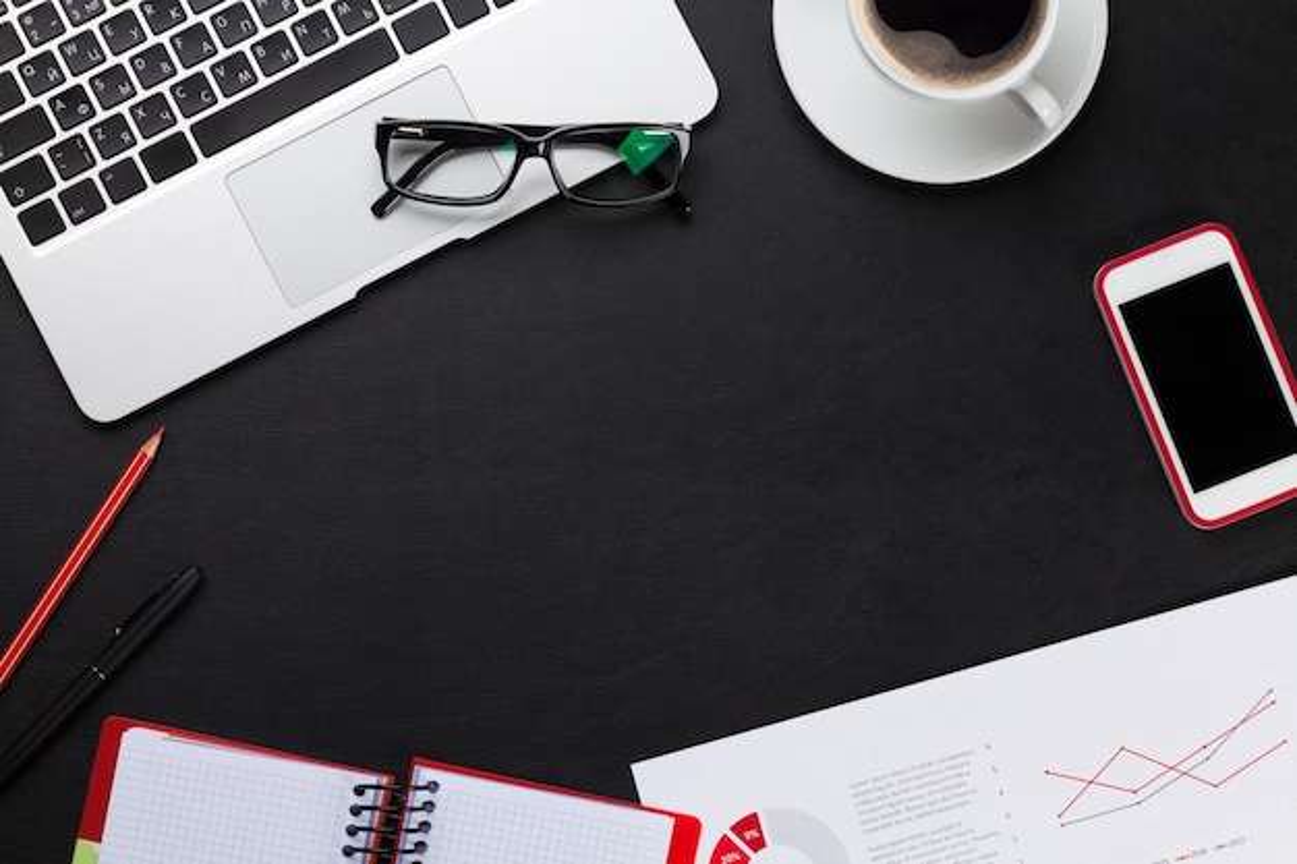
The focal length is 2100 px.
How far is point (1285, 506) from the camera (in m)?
0.92
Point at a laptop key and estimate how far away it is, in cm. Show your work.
Pixel: (293, 92)
Edge pixels: (195, 141), (390, 42)
Size in the image = √((390 - 195)² + (141 - 42)²) = 219 px
True size ≈ 9.3 cm
Depth = focal length × true size / size in the image = 2100 × 9.3 / 219 = 89.2 cm
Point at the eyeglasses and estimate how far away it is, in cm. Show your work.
Pixel: (504, 154)
Edge pixels: (380, 162), (682, 162)
Size in the image = 682 - 380 = 302 px
True size ≈ 13.0 cm
Depth = focal length × true size / size in the image = 2100 × 13.0 / 302 = 90.4 cm
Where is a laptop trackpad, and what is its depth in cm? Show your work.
Pixel: (342, 193)
Edge pixels: (266, 260), (463, 96)
Size in the image = √((463 - 266)² + (260 - 96)²) = 256 px
True size ≈ 11.0 cm
Depth = focal length × true size / size in the image = 2100 × 11.0 / 256 = 90.2 cm
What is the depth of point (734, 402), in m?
0.92
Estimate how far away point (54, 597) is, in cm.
92.0
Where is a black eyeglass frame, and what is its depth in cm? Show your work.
Pixel: (525, 152)
Edge pixels: (380, 160), (682, 160)
Size in the image = 682 - 380 = 302 px
True size ≈ 12.8 cm
Depth = focal length × true size / size in the image = 2100 × 12.8 / 302 = 89.0 cm
